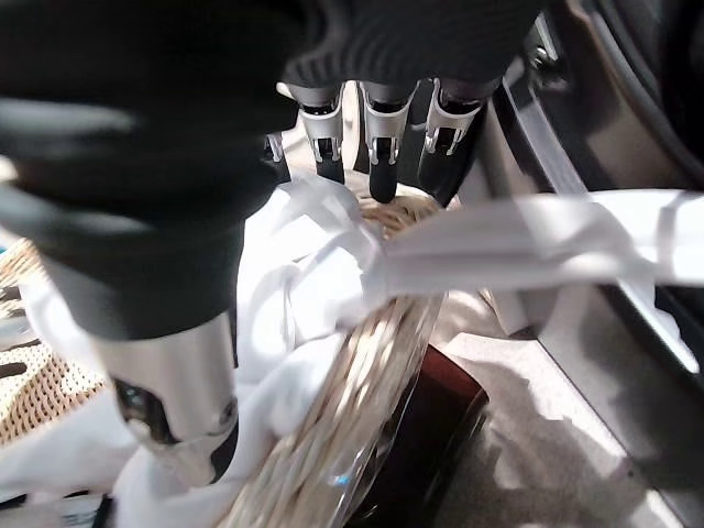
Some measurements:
- Compare the depth of the point at (692, 264) and the point at (156, 441); which is closer to the camera?
- The nearer one is the point at (156, 441).
- Estimate the camera's range to the point at (350, 396).
- The depth is 0.119 metres.
- Let me know the depth of the point at (358, 307).
- About 0.121 metres.
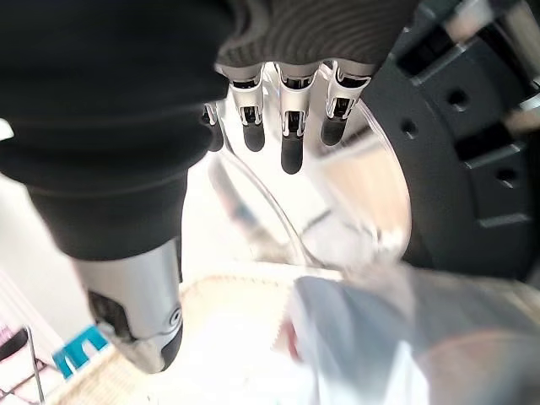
- Compare the depth of the point at (479, 363) and the point at (62, 104); which is closer to the camera?
- The nearer one is the point at (62, 104).
- Estimate the camera's range to the point at (118, 342).
- The depth is 0.081 metres.
- Let me know the depth of the point at (63, 245).
- About 0.063 metres.
